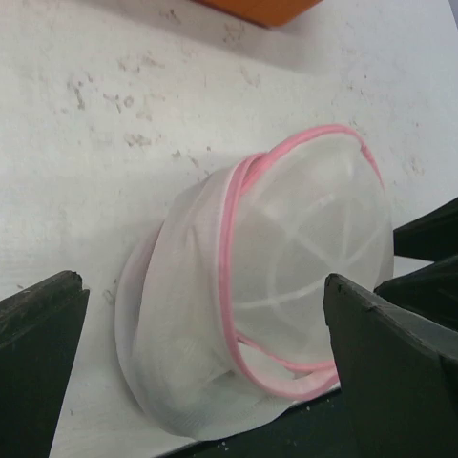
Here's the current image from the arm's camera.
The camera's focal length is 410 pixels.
### What's the distance from the claw tips to the laundry bag at (225, 355) in cm? Digits only.
6.4

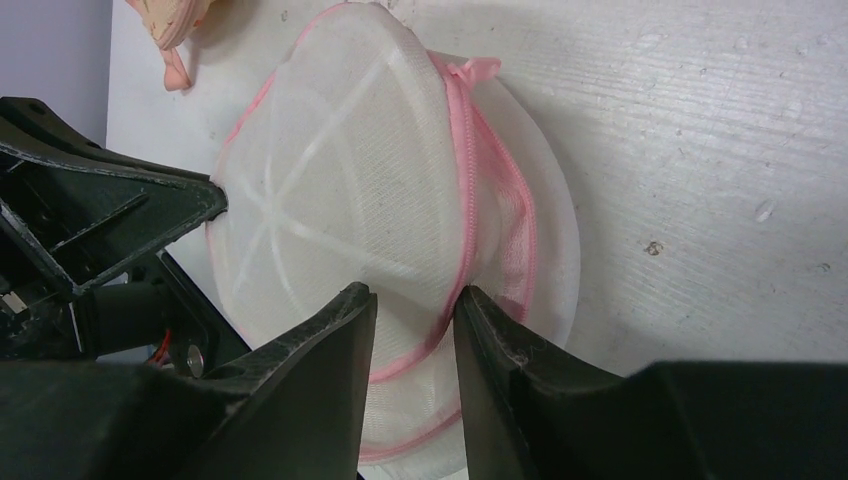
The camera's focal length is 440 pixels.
### What's the distance from the claw tips to the laundry bag at (390, 197) in cm? Digits only.
3.5

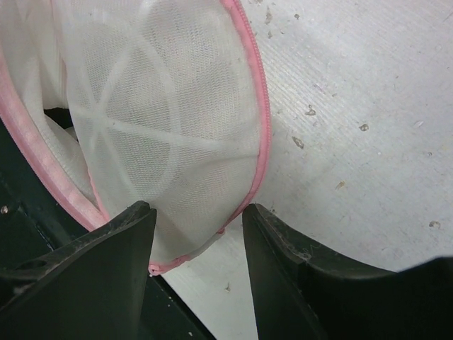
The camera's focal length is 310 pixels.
### What's the distance from the claw tips to the laundry bag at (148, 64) in cm? Digits only.
6.9

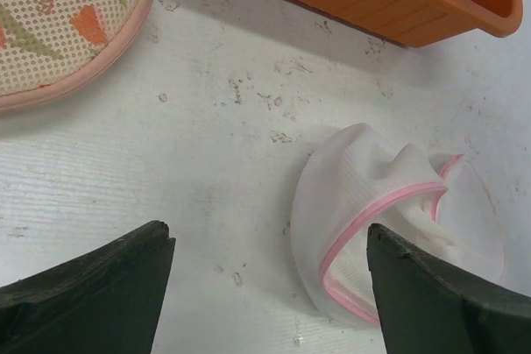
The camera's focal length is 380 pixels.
### What's the distance from the claw tips to the orange bin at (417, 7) in cm? Digits only.
28.6

